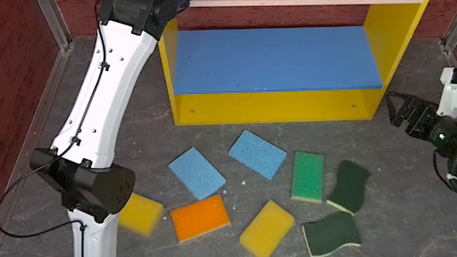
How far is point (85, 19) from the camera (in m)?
1.231
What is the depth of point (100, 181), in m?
0.484
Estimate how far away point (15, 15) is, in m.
1.020
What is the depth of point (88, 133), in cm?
49.0
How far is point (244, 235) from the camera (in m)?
0.846
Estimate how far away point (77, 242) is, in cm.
59.3
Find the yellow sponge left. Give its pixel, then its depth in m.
(141, 215), 0.877 m
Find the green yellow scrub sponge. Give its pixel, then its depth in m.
(308, 175), 0.939 m
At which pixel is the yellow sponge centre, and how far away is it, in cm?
(269, 230), 86.4 cm
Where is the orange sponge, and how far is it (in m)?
(200, 218), 0.877 m
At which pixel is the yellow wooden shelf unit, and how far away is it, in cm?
(286, 25), 123.6 cm
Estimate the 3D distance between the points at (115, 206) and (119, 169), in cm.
5.5
